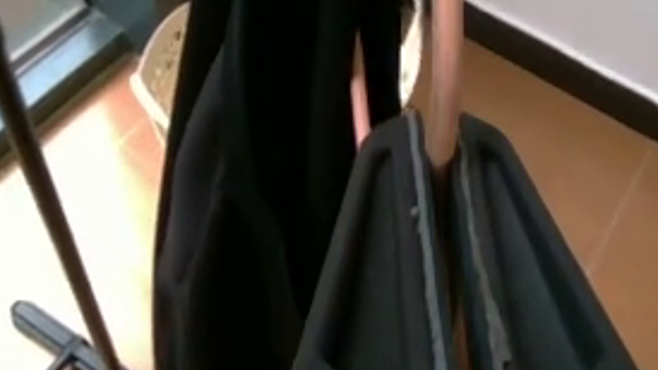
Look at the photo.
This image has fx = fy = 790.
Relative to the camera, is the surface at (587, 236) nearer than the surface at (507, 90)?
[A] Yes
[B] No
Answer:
A
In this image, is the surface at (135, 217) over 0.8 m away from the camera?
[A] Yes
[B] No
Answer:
A
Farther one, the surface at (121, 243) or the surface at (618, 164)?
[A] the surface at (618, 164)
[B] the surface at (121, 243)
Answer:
A
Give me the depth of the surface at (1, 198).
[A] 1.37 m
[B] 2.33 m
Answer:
A
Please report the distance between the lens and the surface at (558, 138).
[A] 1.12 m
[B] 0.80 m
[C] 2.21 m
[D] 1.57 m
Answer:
D
